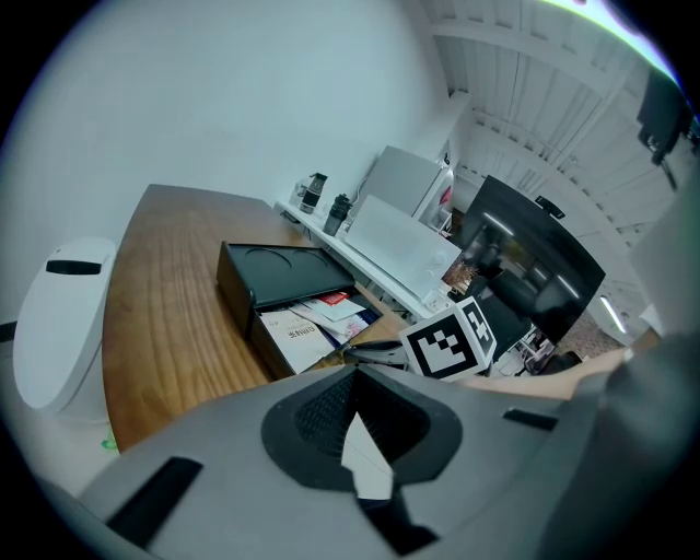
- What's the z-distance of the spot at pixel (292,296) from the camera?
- That's 23 cm.
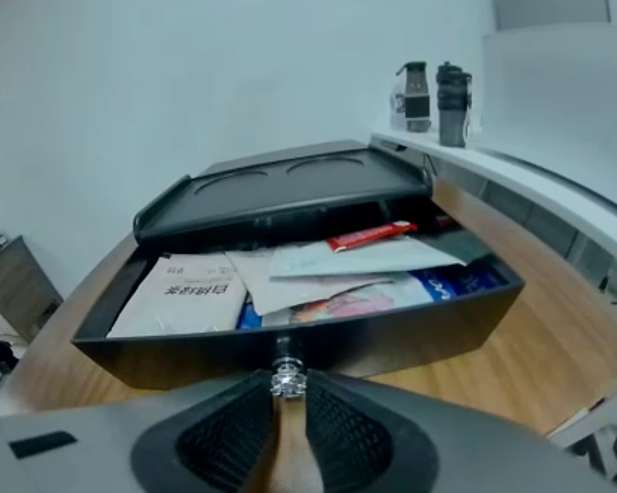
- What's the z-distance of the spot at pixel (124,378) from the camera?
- That's 11 cm.
